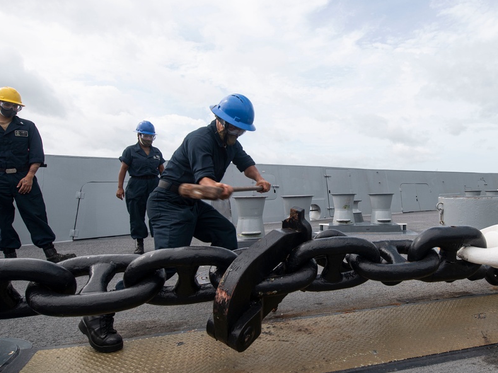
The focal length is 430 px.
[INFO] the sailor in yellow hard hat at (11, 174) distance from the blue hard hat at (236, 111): 2.8 m.
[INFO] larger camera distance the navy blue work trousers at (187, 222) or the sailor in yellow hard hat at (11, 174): The sailor in yellow hard hat.
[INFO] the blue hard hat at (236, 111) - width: 0.2 m.
